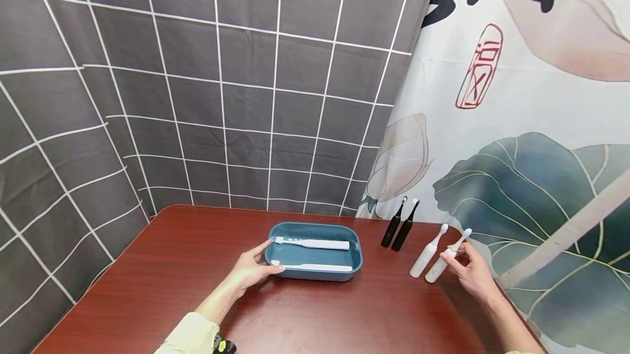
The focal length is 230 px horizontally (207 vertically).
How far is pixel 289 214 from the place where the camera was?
30.89 inches

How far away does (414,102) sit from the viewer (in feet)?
1.902

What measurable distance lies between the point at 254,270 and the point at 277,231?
17.8 centimetres

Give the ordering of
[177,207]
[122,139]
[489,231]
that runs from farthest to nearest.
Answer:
[177,207]
[489,231]
[122,139]

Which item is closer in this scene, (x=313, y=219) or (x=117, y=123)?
(x=117, y=123)

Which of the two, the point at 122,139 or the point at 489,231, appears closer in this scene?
the point at 122,139

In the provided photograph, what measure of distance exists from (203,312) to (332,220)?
19.07 inches

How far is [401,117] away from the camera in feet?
1.963

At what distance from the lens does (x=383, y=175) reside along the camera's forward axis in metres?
0.717

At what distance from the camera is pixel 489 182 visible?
0.698 meters

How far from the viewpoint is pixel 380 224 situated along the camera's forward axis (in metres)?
0.800

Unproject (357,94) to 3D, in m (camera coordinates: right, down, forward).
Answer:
(0.114, -0.227, 0.572)

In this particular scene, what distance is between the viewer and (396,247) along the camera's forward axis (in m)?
0.681

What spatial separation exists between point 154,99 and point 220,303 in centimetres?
53.5

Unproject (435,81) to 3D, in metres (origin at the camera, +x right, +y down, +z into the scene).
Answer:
(0.297, -0.257, 0.557)

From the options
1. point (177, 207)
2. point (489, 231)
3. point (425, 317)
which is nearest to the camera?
point (425, 317)

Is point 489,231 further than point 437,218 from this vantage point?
No

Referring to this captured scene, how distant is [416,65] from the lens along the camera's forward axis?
1.753ft

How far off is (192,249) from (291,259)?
0.858 ft

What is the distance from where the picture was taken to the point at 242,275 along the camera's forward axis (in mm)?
457

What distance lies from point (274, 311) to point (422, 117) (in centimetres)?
63.1

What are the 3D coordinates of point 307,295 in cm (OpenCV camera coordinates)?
(-1.0, 31.1, 54.6)

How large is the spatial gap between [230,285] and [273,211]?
35.9 centimetres
